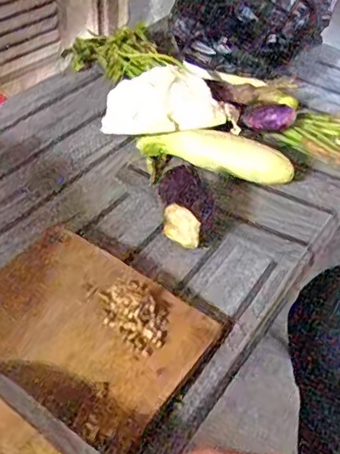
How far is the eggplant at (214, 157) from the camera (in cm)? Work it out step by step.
Endpoints: (138, 138), (294, 176)
Real span ≈ 17.2 cm
Apparent span = sqrt((294 - 138)^2 + (176 - 138)^2) = 161 px
Focal length ≈ 560 px
Depth = focal length * real span / apparent span = 560 * 17.2 / 161 = 59.8 cm
